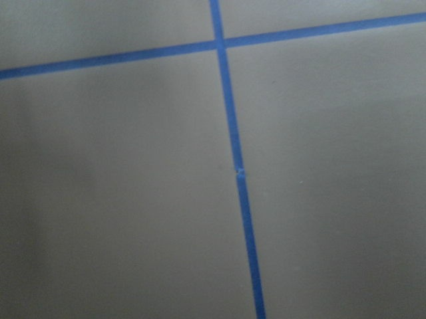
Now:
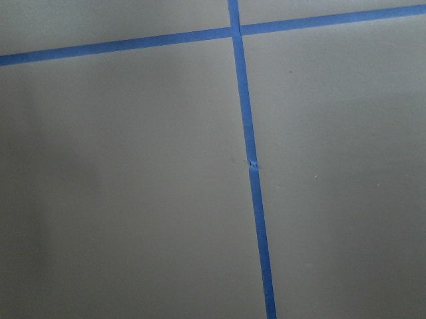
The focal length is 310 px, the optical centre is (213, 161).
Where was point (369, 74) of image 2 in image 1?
[349, 82]
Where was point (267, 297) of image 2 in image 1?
[256, 300]
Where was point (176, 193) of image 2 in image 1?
[165, 201]
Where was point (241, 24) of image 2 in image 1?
[225, 37]
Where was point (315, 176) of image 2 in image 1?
[300, 182]
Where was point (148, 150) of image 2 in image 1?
[137, 160]
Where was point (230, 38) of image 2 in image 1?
[215, 51]
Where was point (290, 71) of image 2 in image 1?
[273, 81]
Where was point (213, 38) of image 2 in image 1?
[199, 51]
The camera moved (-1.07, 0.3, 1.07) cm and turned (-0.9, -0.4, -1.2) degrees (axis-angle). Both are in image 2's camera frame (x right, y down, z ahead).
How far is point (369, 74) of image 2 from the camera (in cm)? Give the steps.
Match in image 1: (349, 82)
Lens distortion: small
Without the rotation = (349, 82) rotated by (0.9, 0.4, 1.2) degrees = (354, 79)
Parallax in x = 354 − 369 = -15 px
Pixels from centre = 354 − 213 = 141 px
Depth = (focal length × move right − pixels from centre × move ahead) ÷ parallax = (310 × (-1.07) − 141 × 1.07) ÷ (-15) = (-331.7 − 150.87) ÷ (-15) = -482.57 ÷ (-15) = 32.2 cm
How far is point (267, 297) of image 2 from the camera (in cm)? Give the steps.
Match in image 1: (256, 300)
Lens distortion: small
Without the rotation = (256, 300) rotated by (0.9, 0.4, 1.2) degrees = (255, 295)
Parallax in x = 255 − 267 = -12 px
Pixels from centre = 255 − 213 = 42 px
Depth = (focal length × move right − pixels from centre × move ahead) ÷ parallax = (310 × (-1.07) − 42 × 1.07) ÷ (-12) = (-331.7 − 44.94) ÷ (-12) = -376.64 ÷ (-12) = 31.4 cm
